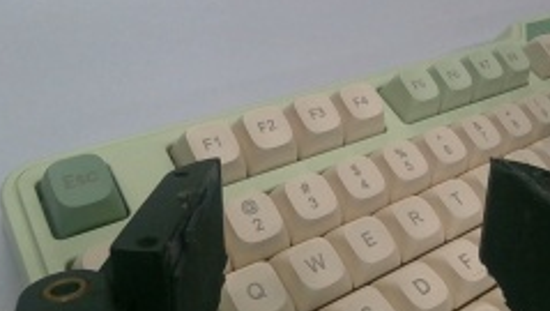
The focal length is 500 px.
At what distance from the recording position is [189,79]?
22.9 cm

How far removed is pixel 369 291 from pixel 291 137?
0.175 ft

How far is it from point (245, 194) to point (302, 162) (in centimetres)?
2.8

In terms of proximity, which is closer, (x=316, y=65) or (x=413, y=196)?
(x=413, y=196)

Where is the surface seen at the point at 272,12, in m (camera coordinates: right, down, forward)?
(-0.001, -0.077, 0.278)

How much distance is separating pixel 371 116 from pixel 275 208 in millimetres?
54

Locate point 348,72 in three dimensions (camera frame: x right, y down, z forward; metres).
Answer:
(0.037, -0.041, 0.252)

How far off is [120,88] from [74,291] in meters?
0.16

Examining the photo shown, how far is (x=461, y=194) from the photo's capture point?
0.16m

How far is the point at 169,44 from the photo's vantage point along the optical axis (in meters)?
0.24

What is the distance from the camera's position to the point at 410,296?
0.430ft

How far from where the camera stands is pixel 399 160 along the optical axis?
161 mm

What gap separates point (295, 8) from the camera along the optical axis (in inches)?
11.25

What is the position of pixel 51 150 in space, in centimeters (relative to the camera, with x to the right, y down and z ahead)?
(-8.1, -0.1, 18.8)

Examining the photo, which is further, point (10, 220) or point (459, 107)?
point (459, 107)

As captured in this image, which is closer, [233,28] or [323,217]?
[323,217]

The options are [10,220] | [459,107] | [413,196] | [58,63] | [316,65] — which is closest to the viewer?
[10,220]

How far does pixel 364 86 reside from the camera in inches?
7.03

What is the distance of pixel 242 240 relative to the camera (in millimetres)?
131

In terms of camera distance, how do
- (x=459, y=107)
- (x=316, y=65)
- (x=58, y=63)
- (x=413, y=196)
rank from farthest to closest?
1. (x=316, y=65)
2. (x=58, y=63)
3. (x=459, y=107)
4. (x=413, y=196)

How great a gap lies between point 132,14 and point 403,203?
17.2 cm

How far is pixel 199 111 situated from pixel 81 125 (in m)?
0.05

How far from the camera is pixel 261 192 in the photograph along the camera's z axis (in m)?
0.14
